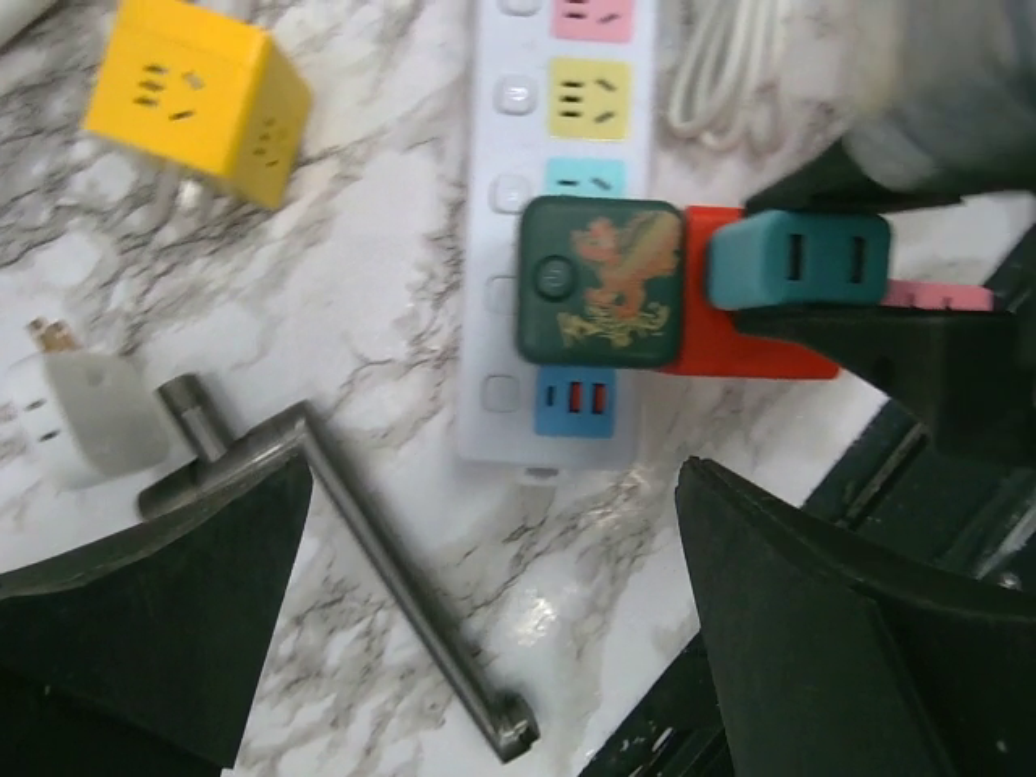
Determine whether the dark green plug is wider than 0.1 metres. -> Nope
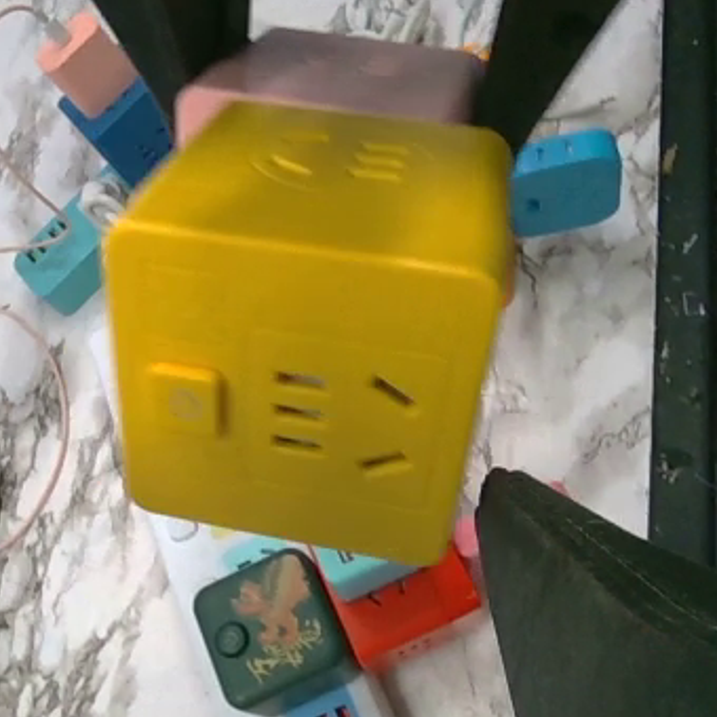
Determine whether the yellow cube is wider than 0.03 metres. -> Yep
